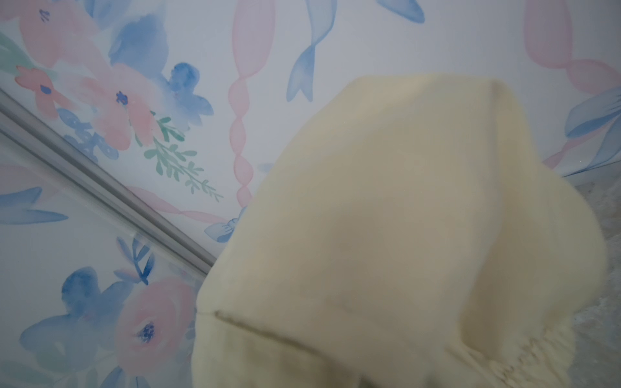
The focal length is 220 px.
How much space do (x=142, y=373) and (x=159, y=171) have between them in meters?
0.290

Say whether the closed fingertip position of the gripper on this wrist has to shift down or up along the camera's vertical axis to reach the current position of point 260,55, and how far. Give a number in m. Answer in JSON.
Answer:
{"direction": "up", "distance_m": 0.196}

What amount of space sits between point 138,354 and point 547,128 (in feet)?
2.114

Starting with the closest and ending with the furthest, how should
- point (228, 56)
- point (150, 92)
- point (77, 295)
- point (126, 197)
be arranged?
point (228, 56) → point (150, 92) → point (77, 295) → point (126, 197)

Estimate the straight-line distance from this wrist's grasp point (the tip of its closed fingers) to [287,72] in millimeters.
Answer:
239

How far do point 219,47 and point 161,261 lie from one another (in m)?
0.356

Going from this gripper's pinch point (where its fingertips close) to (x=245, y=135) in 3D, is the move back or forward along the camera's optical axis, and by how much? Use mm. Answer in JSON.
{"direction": "forward", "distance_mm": 200}

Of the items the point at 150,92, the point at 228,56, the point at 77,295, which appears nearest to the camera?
the point at 228,56

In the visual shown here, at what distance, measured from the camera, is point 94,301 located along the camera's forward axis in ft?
0.995

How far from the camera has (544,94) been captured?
252 mm

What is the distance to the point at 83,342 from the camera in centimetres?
28.2

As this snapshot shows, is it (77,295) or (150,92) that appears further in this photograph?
(77,295)

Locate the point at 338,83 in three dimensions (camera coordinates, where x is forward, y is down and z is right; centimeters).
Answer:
(25.1, -12.3, 3.7)

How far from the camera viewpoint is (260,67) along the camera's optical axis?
0.796 ft

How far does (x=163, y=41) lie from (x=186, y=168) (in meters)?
0.153

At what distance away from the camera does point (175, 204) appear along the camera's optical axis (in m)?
0.375

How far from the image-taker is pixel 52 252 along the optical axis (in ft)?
0.914

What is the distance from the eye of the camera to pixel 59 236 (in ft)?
0.948

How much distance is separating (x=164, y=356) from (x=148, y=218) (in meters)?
0.218

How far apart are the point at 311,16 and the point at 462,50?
16.1 cm

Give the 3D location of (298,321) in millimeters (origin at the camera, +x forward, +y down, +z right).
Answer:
(72, 38, -2)

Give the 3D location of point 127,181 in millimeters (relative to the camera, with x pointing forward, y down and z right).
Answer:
(343, -24, -281)

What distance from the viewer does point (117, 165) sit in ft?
1.063

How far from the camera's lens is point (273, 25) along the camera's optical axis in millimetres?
220

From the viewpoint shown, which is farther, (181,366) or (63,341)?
(181,366)

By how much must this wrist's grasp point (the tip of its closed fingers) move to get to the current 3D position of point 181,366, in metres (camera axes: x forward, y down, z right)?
(0.292, 0.229, -0.220)

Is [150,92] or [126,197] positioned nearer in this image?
[150,92]
